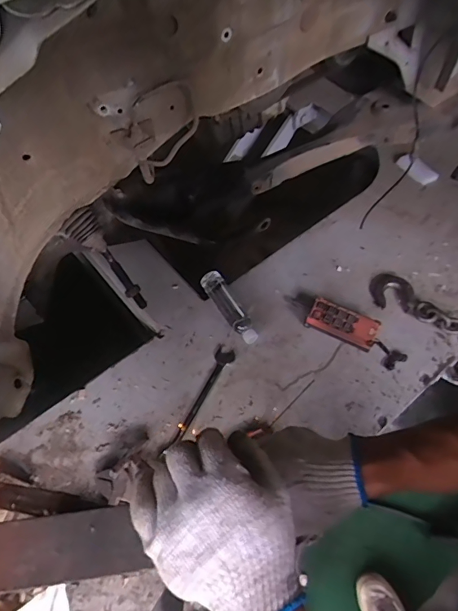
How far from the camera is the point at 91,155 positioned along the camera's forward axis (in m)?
0.551

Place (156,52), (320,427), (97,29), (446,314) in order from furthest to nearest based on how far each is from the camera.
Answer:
(446,314) → (320,427) → (156,52) → (97,29)

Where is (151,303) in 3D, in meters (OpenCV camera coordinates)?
(-0.202, -0.005, 1.128)

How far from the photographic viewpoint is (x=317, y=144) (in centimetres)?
87.8

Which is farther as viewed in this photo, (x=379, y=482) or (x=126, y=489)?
(x=126, y=489)

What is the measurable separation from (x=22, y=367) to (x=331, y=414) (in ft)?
2.104

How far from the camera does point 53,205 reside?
58.5 centimetres

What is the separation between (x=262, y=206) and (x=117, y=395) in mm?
1060

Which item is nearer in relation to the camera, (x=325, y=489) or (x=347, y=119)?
(x=325, y=489)

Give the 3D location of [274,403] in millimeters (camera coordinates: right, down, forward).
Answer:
(103, 220, 972)

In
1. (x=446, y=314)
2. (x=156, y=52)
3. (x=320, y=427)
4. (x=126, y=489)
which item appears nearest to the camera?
(x=156, y=52)

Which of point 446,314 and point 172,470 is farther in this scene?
point 446,314

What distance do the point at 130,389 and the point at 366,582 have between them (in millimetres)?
877

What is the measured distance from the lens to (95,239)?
0.713 m

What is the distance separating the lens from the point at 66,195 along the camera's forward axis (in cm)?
58.1

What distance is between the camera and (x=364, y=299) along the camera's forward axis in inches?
43.89

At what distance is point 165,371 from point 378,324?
51.6 cm

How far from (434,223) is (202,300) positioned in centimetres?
72.9

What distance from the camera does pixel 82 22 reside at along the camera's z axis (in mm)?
429

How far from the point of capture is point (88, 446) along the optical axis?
934 mm

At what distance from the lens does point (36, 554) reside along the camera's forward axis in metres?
0.328

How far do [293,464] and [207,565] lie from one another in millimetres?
125

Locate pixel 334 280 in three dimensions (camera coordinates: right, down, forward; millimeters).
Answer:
(282, -66, 1157)
